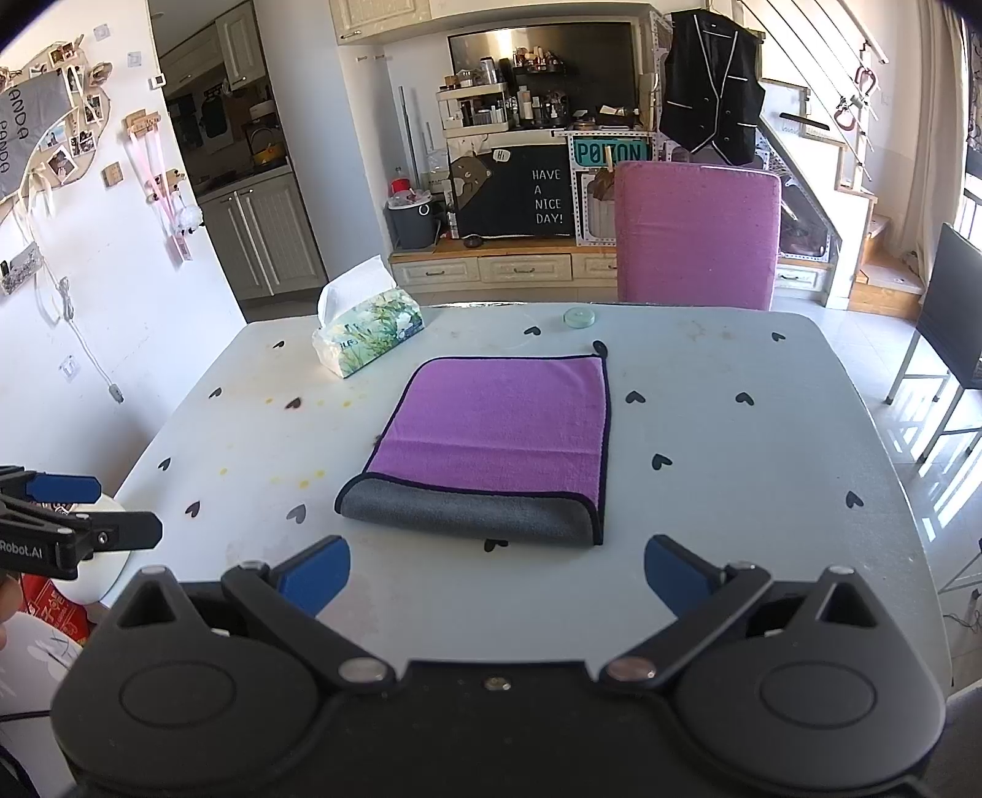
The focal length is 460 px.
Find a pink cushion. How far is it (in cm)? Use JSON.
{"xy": [697, 231], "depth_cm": 170.5}
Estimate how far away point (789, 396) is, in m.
0.56
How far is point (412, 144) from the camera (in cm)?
225.7
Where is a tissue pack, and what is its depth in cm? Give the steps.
Pixel: (380, 322)
Edge pixels: (320, 360), (414, 300)
Apparent size = sqrt((414 - 320)^2 + (360 - 300)^2) = 112 px
Real size: about 18.6 cm
Depth = focal length * real size / apparent size = 460 * 18.6 / 112 = 76.4 cm
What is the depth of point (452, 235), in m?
2.37
